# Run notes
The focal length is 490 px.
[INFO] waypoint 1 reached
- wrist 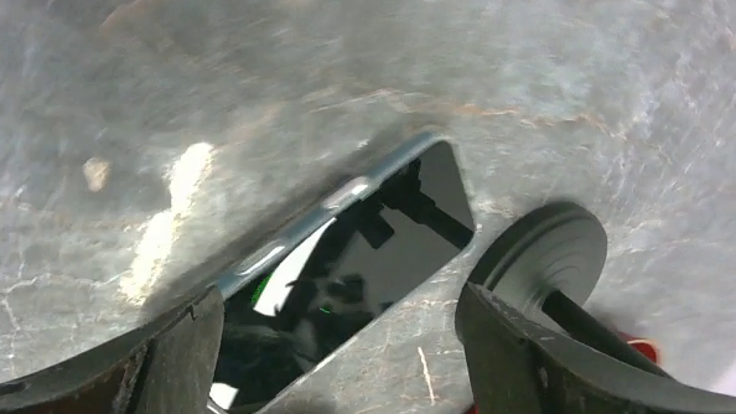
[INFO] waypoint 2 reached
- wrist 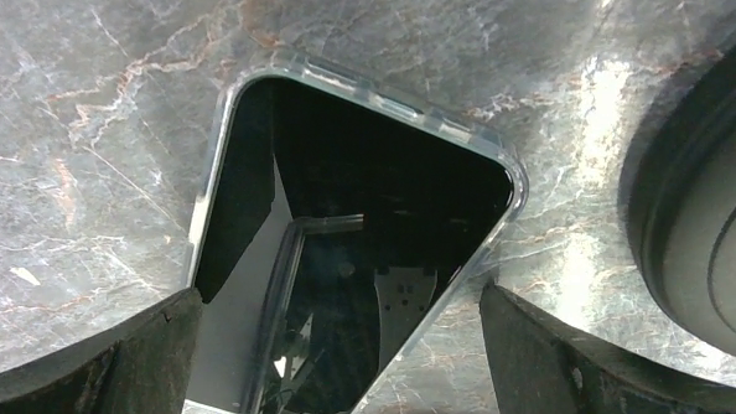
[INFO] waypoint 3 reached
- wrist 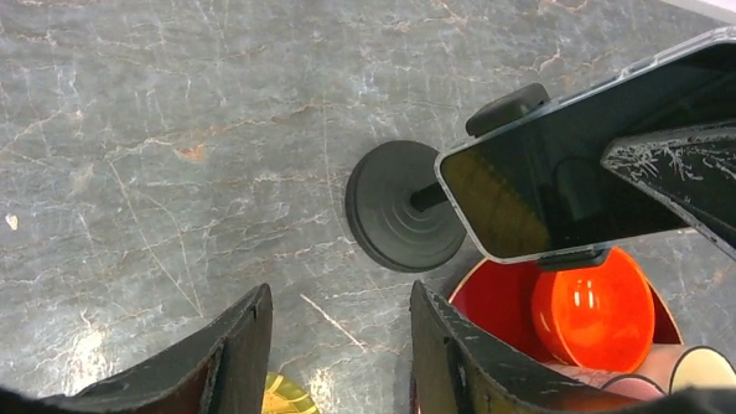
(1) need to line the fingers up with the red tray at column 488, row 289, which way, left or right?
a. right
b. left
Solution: a
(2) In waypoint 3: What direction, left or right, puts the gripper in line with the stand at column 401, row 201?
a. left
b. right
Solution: b
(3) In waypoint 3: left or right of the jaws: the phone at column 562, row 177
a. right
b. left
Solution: a
